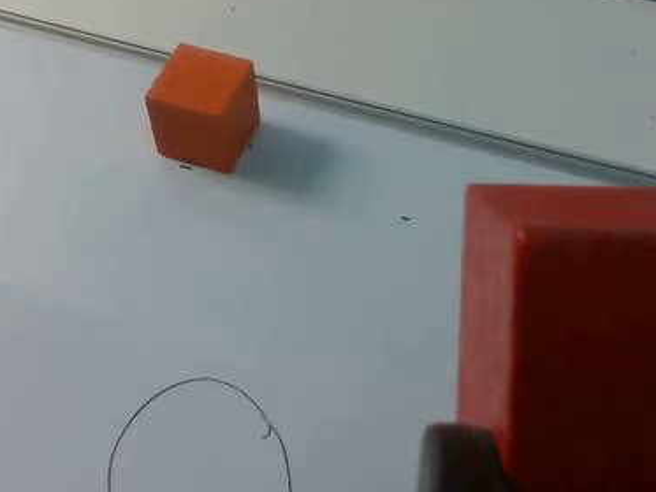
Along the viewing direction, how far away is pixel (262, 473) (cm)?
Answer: 52.9
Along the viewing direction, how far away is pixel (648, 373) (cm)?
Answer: 10.1
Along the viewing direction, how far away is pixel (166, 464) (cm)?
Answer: 53.2
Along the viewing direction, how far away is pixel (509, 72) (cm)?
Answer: 69.4
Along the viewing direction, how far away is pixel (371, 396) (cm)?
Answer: 55.2
